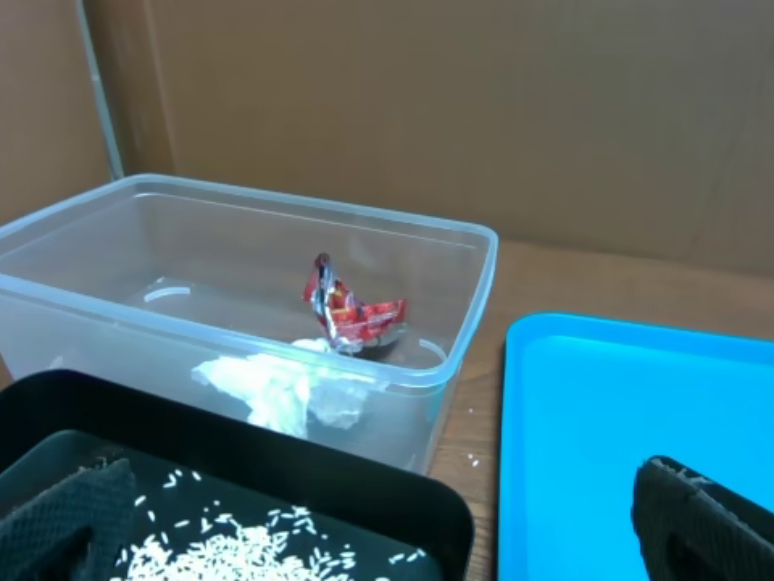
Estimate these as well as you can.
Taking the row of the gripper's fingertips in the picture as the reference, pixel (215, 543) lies below it.
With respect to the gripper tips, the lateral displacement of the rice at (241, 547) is 7.3 centimeters to the left.
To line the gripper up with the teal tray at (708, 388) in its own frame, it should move 23.9 centimeters to the right and 16.2 centimeters down.
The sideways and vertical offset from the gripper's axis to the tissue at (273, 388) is 5.9 centimeters to the left and 9.3 centimeters down.
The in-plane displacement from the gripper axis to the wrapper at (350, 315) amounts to 2.3 centimeters to the left and 8.9 centimeters down.
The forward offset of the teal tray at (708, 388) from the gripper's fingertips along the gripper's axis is 24.5 centimeters.
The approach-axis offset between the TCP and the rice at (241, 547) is 10.7 centimeters.
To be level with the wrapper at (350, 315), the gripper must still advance 22.3 centimeters.
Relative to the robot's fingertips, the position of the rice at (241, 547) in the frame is lower.
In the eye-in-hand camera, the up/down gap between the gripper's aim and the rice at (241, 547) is 15.8 centimeters down.
